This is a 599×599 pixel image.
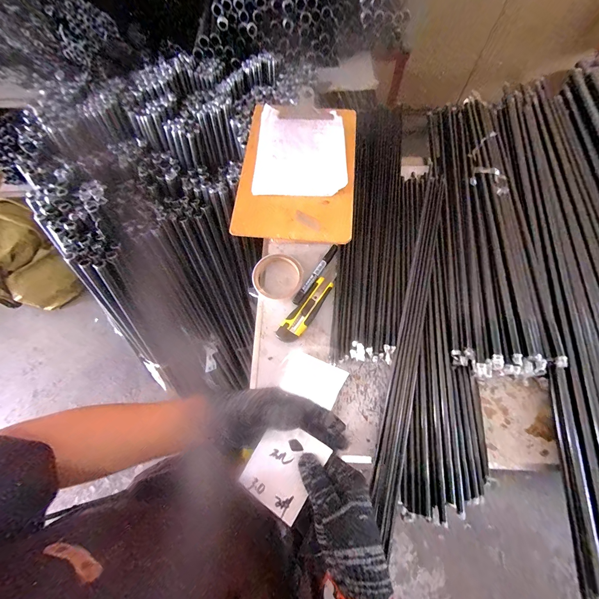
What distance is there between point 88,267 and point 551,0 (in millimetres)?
1987

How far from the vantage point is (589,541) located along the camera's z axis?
369mm

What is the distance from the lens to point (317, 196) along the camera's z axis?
472 mm

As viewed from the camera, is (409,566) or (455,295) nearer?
(455,295)

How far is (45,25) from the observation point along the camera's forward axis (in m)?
0.663

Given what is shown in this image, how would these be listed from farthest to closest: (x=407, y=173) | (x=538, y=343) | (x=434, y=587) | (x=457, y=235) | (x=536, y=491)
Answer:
(x=536, y=491) > (x=434, y=587) > (x=407, y=173) > (x=457, y=235) > (x=538, y=343)

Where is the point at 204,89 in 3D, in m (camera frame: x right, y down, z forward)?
(-0.231, -0.509, 0.698)

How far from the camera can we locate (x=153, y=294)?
0.795m

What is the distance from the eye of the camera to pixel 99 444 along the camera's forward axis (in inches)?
13.23

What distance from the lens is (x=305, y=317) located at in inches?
20.04

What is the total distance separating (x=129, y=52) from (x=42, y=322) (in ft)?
4.287

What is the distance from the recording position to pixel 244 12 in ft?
2.155

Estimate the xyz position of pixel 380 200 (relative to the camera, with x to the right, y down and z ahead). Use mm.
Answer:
(163, -198, 578)

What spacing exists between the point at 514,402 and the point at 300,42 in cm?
91.0

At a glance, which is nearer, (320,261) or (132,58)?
(320,261)

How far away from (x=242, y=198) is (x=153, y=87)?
19.08 inches

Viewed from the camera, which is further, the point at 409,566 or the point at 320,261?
the point at 409,566

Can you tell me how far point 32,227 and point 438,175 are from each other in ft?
5.277

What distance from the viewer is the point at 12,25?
65.2 cm

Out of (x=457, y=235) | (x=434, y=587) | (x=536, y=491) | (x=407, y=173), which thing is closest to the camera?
(x=457, y=235)

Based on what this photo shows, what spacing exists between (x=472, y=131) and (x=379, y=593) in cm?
75.9

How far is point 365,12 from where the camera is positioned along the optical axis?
2.135 feet

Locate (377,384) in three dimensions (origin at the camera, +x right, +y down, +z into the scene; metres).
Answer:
(0.130, 0.142, 0.480)
